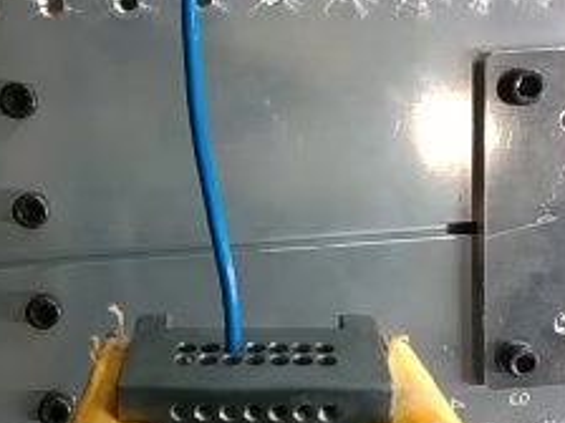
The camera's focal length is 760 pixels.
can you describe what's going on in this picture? a dark grey panel fills most of the view, with black bolts down the left side and a smaller bolted plate on the right. at the bottom, two yellowish fingers are on either side of a dark block with rows of holes, and a blue cable runs up from it. there's a bright glare on the panel and a long thin line across it.
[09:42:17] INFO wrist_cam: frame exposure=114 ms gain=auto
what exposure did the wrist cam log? it logged an exposure of 114 ms.
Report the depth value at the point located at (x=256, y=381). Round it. about 11 cm
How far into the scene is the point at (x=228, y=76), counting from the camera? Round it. about 22 cm
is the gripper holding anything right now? yeah, it looks like it's got a dark block with rows of round holes between its yellowish fingers.
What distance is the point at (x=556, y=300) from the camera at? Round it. about 23 cm
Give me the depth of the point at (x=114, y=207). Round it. about 22 cm
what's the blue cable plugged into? a dark block with rows of holes
